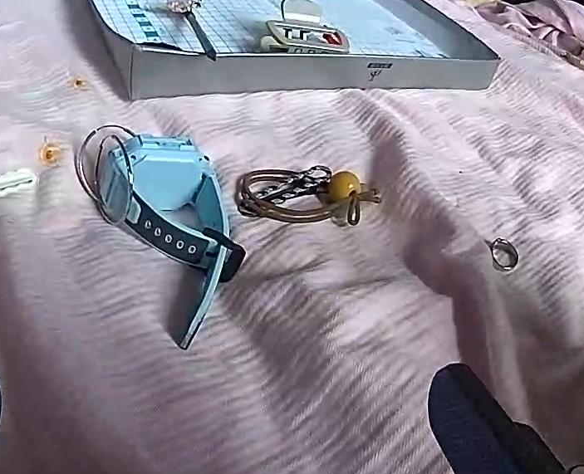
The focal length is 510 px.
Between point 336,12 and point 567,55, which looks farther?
point 567,55

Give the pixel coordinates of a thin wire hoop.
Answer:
(86, 177)

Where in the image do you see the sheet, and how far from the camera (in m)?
(290,410), 0.183 m

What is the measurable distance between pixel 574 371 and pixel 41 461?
241mm

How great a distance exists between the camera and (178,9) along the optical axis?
37.1 cm

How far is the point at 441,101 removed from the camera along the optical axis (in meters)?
0.404

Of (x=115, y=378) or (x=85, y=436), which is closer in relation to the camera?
(x=85, y=436)

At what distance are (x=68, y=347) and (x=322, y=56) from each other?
0.808ft

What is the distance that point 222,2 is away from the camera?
0.432 m

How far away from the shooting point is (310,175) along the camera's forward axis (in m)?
0.290

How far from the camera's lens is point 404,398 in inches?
7.01

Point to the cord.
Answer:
(293, 190)

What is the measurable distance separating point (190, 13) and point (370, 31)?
0.617 feet

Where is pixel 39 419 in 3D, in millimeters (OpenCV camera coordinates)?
(-82, 63, 148)

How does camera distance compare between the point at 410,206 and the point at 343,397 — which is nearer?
the point at 343,397

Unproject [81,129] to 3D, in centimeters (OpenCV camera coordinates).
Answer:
(-11.7, -6.1, 26.6)

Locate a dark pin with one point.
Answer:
[193,20]

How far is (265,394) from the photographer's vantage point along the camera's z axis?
18.8 centimetres

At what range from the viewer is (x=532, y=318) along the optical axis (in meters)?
0.256

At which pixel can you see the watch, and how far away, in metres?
(162,202), 0.247 metres

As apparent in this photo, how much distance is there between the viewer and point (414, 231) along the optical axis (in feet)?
0.907

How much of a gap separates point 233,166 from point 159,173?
51 millimetres
